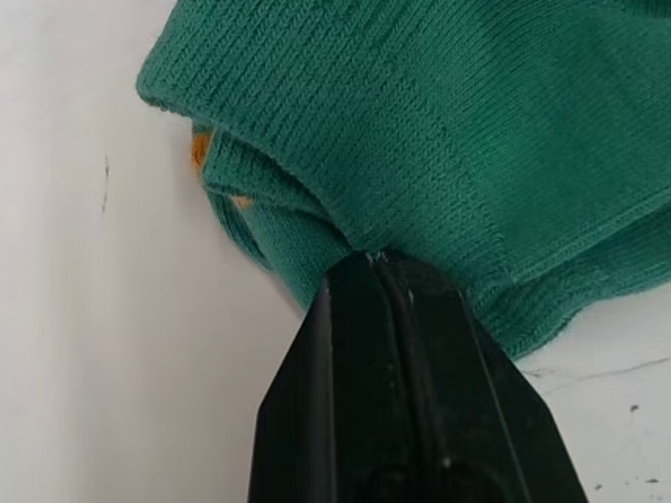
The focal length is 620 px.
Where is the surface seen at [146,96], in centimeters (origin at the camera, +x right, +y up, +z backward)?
(-2.5, 2.0, -7.9)

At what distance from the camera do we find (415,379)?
0.217 ft

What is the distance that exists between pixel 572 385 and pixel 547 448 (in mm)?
35

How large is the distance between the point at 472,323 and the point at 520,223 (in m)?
0.021

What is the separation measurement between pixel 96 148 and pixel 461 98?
7.2cm

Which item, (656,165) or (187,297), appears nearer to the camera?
(656,165)

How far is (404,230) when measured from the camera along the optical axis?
0.094 m

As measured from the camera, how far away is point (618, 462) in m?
0.093

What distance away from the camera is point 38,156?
122mm

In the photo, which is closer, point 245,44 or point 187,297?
point 245,44

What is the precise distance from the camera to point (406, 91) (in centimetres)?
9.1

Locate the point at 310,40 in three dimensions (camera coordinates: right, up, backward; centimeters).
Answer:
(-0.3, 3.0, -8.5)

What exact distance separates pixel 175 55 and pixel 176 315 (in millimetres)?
47

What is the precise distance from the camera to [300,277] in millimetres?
98

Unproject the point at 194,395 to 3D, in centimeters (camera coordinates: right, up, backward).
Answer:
(-2.3, -2.4, -10.3)

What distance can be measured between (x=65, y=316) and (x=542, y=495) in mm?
87

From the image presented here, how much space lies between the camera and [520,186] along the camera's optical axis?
92 mm

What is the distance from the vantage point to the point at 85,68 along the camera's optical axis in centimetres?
12.7

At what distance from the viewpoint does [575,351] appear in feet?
0.312

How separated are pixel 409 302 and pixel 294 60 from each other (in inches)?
1.45
